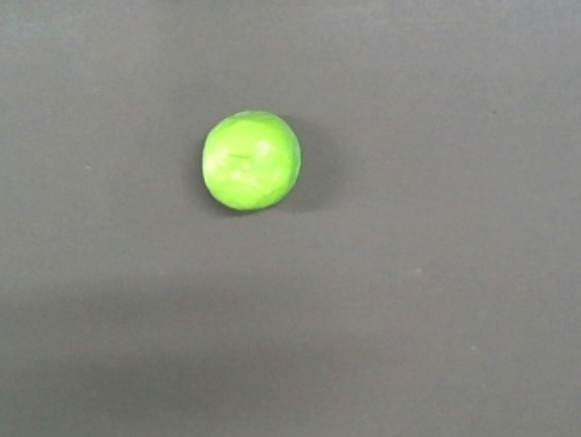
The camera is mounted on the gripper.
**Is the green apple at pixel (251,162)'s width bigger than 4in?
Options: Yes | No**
No

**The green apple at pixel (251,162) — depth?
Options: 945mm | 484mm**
484mm

